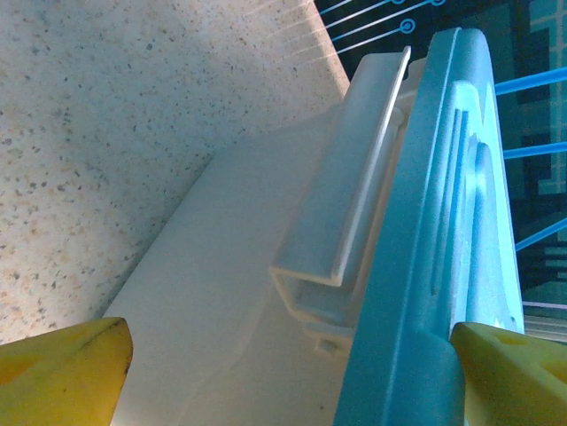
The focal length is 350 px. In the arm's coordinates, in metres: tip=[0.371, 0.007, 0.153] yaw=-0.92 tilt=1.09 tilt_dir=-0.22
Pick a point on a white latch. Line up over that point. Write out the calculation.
White latch: pixel (345, 222)
Spot straight below the gripper: (288, 339)
Gap right in the picture ≈ 0.016 m
Gap up in the picture ≈ 0.032 m
Picture right, in the arm's axes = (cos(yaw), sin(yaw)) = (cos(-0.92), sin(-0.92)) = (0.606, -0.796)
Picture up, in the arm's axes = (-sin(yaw), cos(yaw)) = (0.796, 0.606)
Move = gap right × picture right + gap up × picture up = 0.016 × (0.606, -0.796) + 0.032 × (0.796, 0.606) = (0.035, 0.007) m
New position = tip + move = (0.371, 0.007) + (0.035, 0.007) = (0.406, 0.014) m
Distance to move = √(0.035² + 0.007²) = 0.036 m
Lined up already (within 0.02 m)? 0.036 ≥ 0.02, so no
